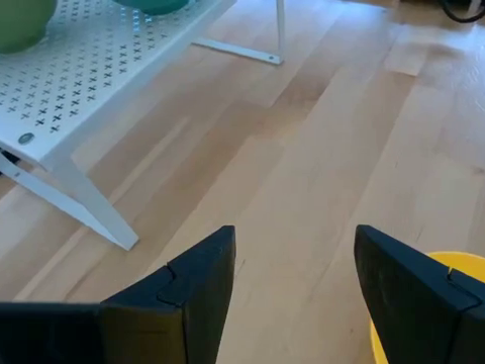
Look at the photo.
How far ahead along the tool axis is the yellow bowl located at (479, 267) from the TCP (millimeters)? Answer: 94mm
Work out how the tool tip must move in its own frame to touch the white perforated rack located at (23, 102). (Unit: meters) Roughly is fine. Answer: 0.17m left, 0.03m up and 0.13m forward
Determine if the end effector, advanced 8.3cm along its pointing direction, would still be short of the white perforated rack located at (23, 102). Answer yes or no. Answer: Yes
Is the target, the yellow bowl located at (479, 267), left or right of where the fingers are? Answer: Right
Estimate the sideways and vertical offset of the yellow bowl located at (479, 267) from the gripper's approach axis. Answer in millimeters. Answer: 142mm right and 73mm down
